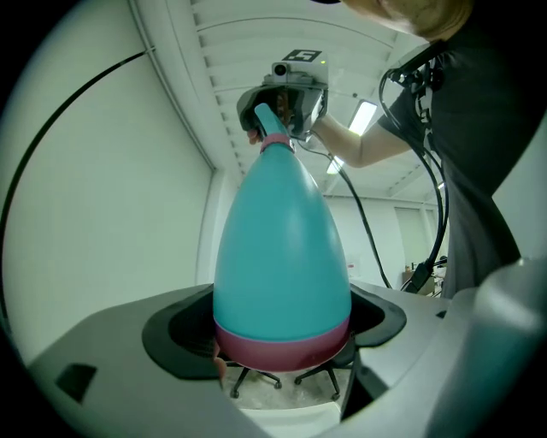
[INFO] viewer distance to the spot at pixel (167, 289): 0.96 m
[INFO] depth of the spot at pixel (396, 251): 2.42 m
[INFO] greater camera distance (the spot at pixel (220, 148), the spot at pixel (232, 113)): the spot at pixel (220, 148)
[INFO] camera proximity the spot at pixel (373, 199) vs the spot at pixel (202, 126): the spot at pixel (202, 126)
[INFO] estimated depth of the spot at pixel (349, 204): 2.90 m
